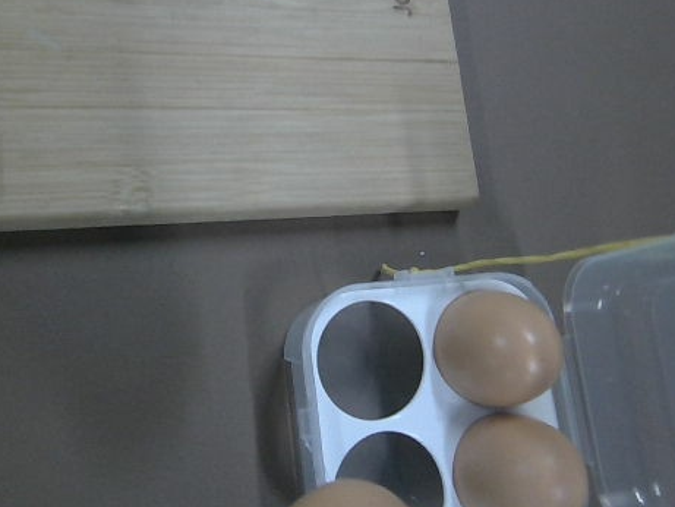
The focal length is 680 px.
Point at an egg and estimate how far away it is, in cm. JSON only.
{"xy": [519, 471], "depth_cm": 21.0}
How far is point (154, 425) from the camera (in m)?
0.227
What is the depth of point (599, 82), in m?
0.311
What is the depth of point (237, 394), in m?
0.237
